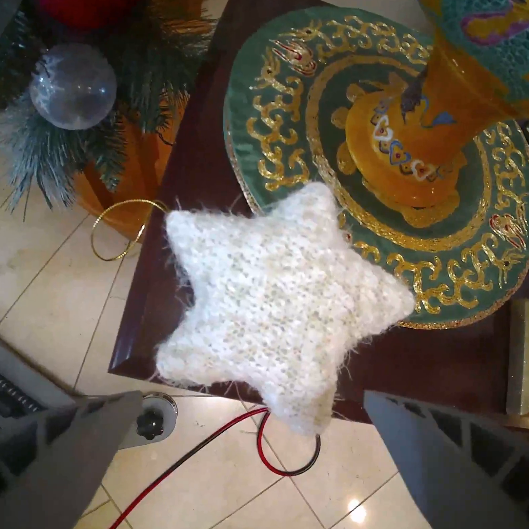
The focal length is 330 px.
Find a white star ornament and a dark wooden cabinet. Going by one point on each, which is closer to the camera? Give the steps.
White star ornament: at (275, 302), depth ≈ 13.4 cm
Dark wooden cabinet: at (411, 364), depth ≈ 19.5 cm
Compare the depths: 13.4 < 19.5
Closer to the camera: white star ornament
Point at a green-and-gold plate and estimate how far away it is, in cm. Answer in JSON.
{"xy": [262, 128], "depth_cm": 19.4}
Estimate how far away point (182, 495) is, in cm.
78.6
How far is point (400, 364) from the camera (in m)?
0.193
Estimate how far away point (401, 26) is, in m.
0.236
